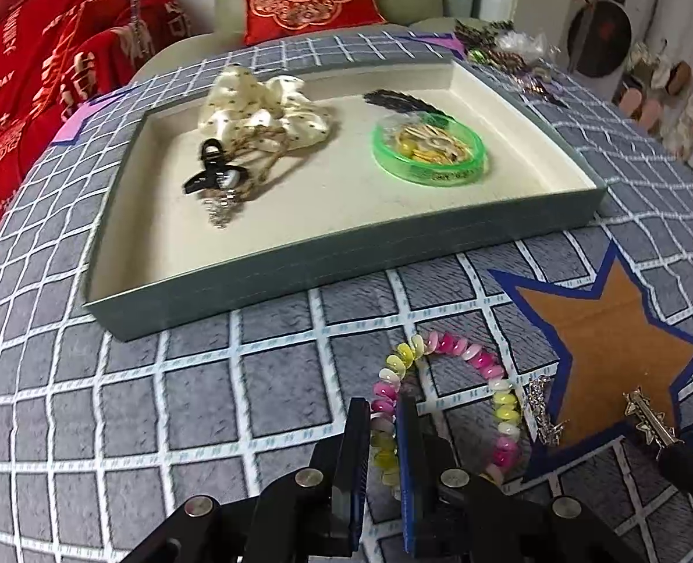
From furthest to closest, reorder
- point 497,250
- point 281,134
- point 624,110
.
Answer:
point 624,110 → point 281,134 → point 497,250

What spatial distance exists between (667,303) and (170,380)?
0.286 m

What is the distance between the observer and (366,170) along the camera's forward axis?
0.225m

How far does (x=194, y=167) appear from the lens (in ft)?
0.789

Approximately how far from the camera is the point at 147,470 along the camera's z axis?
0.122 metres

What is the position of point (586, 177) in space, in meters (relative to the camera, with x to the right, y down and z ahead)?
(0.151, -0.071, 0.187)

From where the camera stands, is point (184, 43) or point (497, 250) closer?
point (497, 250)

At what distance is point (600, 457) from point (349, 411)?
0.378 ft

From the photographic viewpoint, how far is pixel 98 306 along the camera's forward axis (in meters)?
0.135

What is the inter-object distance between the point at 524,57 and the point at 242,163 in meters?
0.398

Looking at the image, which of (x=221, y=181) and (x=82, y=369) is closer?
(x=82, y=369)

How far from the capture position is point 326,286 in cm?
17.6

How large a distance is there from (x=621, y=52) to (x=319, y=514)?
232.1 centimetres

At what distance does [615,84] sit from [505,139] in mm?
2100

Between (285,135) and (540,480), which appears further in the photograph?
(285,135)

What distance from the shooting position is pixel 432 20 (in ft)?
2.987

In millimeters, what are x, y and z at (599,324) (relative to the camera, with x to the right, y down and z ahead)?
(132, 20, 154)

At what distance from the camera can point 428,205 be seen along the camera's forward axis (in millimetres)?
205

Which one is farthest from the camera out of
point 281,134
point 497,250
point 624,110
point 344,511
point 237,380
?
point 624,110

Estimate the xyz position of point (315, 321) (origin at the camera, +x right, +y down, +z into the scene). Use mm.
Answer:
(-14, 18, 161)

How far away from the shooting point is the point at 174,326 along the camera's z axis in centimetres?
16.2

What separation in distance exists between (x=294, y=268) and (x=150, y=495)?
120 mm

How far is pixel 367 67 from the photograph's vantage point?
11.25 inches
